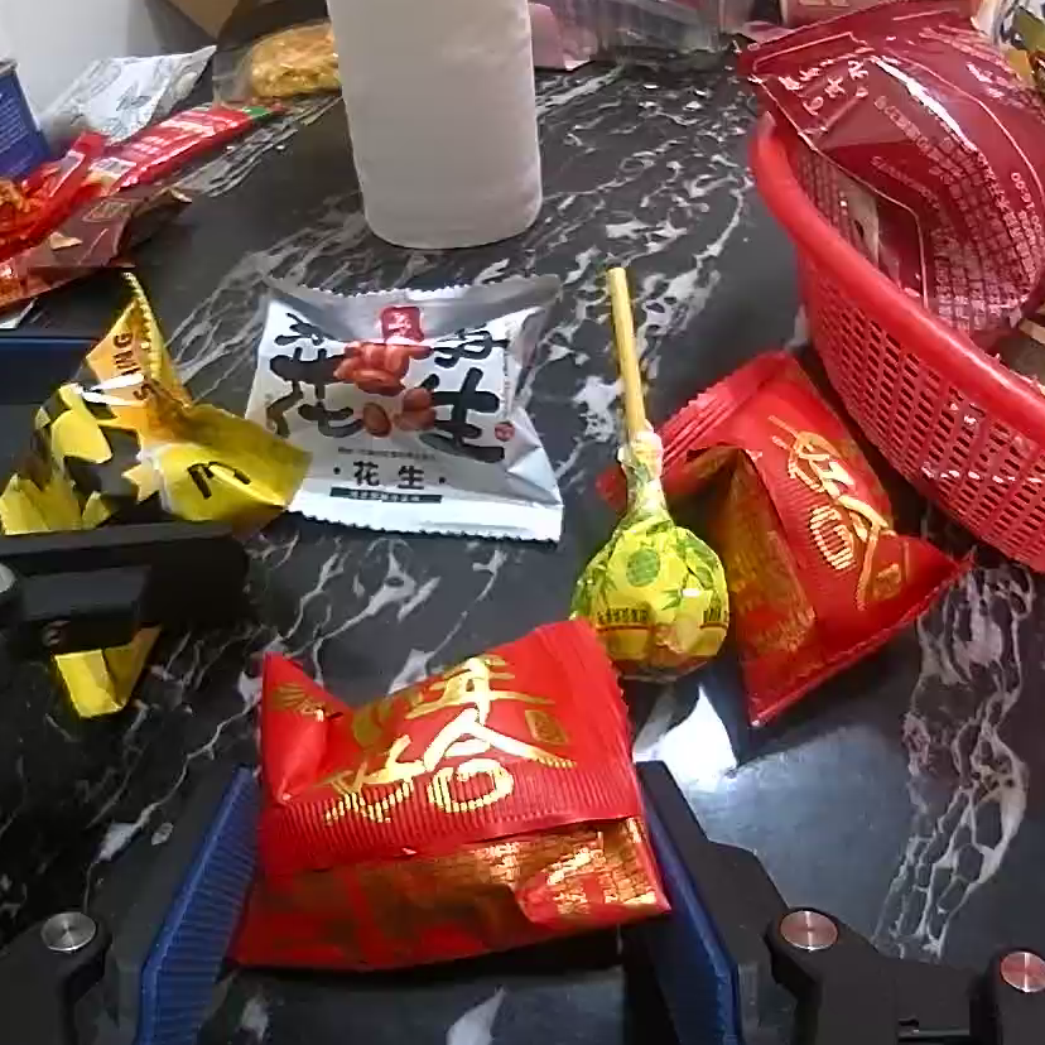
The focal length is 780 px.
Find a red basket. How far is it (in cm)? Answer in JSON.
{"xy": [991, 449], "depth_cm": 11.1}
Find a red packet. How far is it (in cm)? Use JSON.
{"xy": [822, 574], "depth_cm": 11.6}
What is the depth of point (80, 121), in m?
0.308
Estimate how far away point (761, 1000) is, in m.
0.066
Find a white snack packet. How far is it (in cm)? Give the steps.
Location: (401, 393)
Endpoints: (247, 411), (525, 409)
Apparent size = √((525 − 247)² + (411 − 409)²) = 278 px
Actual size ≈ 5.8 cm
Distance = focal length × actual size / apparent size = 780 × 5.8 / 278 = 16.3 cm
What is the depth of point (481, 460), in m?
0.158
